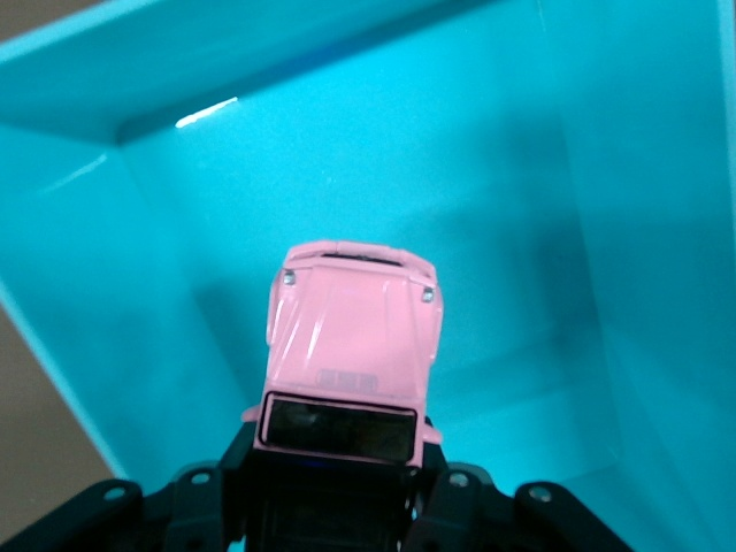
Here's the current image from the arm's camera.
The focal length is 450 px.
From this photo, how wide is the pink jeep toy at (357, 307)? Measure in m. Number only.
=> 0.052
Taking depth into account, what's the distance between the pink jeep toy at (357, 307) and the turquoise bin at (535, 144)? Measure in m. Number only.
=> 0.149
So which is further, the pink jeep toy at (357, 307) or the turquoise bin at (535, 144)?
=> turquoise bin
